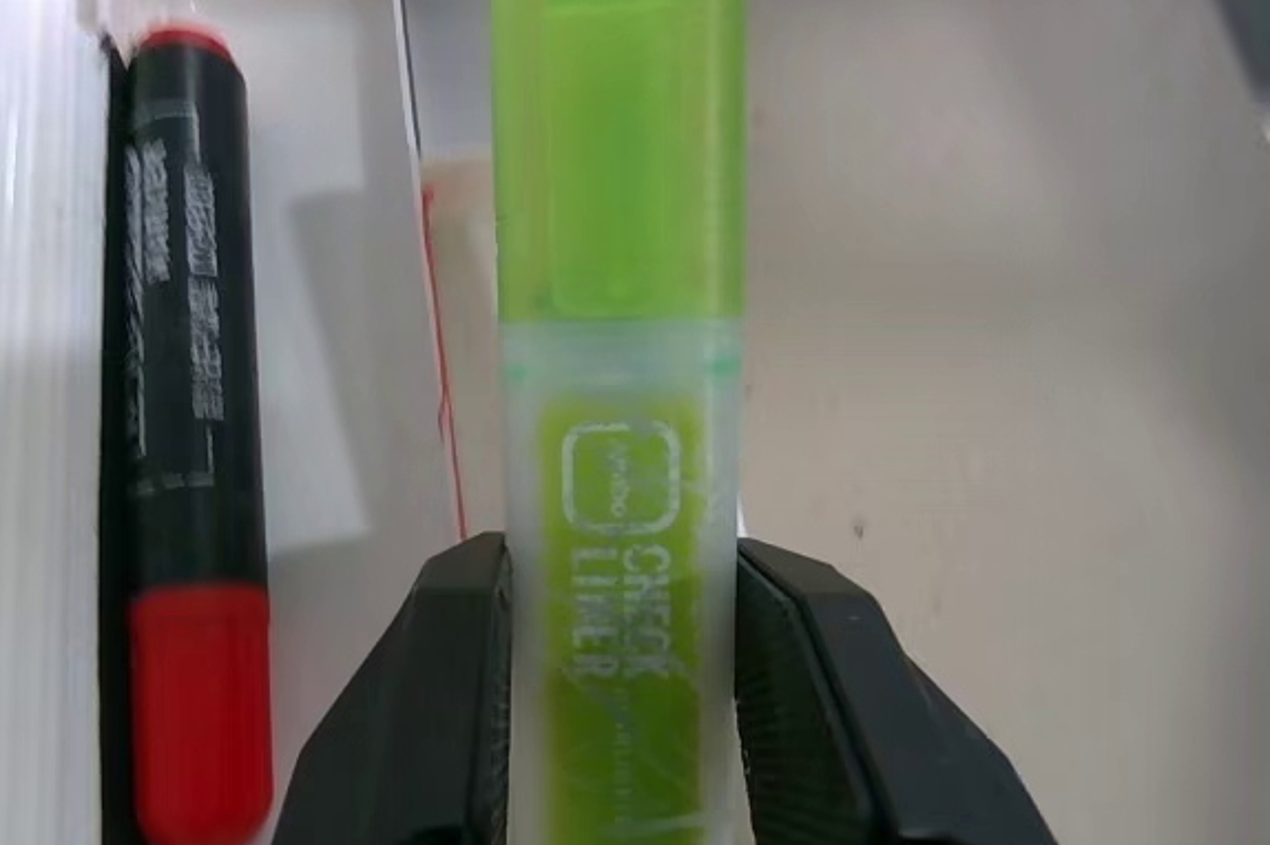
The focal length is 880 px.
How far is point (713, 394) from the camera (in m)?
0.090
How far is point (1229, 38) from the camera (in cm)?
15.8
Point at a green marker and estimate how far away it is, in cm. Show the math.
Pixel: (618, 58)
Edges: (509, 480), (735, 480)
Span in the image = 735 - 509 = 226 px
Real span: about 2.4 cm
Depth = focal length * real span / span in the image = 880 * 2.4 / 226 = 9.3 cm
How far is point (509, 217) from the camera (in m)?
0.092
